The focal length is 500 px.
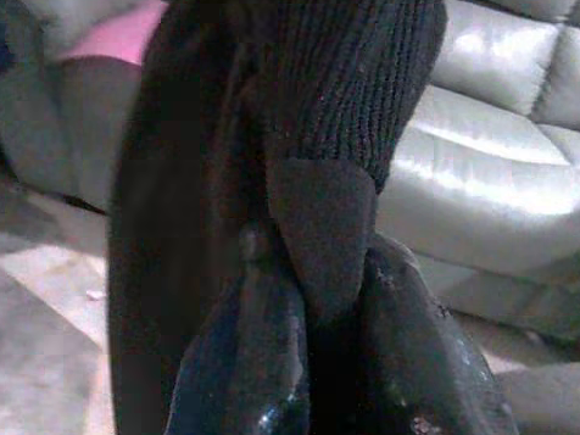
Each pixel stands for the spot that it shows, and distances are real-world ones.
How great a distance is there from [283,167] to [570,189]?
3.712ft

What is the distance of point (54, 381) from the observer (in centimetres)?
87.0

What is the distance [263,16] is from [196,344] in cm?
4.7

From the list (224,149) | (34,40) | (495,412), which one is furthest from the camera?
(34,40)

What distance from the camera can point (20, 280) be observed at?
990mm

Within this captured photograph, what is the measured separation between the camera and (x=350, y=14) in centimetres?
6.6

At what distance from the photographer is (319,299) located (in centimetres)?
6.7

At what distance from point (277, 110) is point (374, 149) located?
15 mm

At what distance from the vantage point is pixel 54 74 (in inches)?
34.29

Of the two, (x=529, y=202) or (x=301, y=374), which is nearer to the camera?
(x=301, y=374)

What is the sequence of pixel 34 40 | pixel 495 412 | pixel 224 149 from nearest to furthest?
1. pixel 495 412
2. pixel 224 149
3. pixel 34 40

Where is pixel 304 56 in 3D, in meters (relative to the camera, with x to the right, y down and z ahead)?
(0.002, -0.022, 0.068)

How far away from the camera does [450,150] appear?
102.4 cm

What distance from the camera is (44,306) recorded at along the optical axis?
0.963 metres

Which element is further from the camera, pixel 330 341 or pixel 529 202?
pixel 529 202

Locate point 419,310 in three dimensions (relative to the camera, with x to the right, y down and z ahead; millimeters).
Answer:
(17, 12, 64)

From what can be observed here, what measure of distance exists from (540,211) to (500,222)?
0.092 meters

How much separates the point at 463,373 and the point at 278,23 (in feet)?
0.171

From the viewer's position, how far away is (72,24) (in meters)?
0.836

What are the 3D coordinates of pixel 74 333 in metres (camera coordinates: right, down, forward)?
(-0.420, 0.225, 0.941)

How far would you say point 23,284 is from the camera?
98.6 centimetres

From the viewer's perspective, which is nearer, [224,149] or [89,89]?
[224,149]

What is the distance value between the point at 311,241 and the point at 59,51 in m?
0.927
